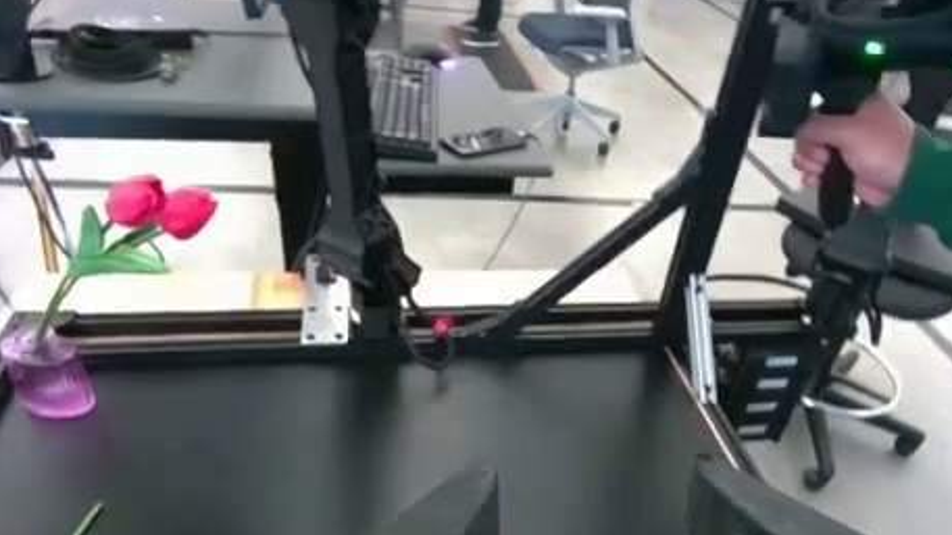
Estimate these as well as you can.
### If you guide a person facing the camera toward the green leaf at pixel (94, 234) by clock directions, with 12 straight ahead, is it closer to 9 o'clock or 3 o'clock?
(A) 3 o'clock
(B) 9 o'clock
(A)

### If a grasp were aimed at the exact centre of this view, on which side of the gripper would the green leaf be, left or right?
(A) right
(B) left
(B)

